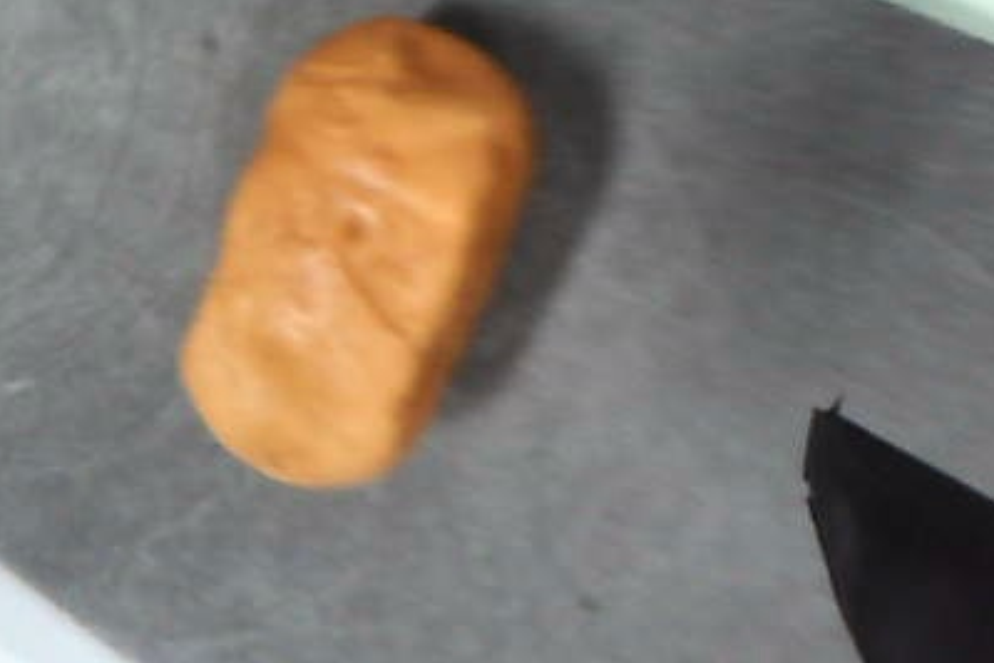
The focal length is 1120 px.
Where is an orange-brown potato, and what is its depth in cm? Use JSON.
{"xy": [376, 202], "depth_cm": 19.8}
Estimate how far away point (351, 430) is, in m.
0.200
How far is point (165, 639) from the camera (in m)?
0.267
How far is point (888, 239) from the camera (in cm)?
21.3
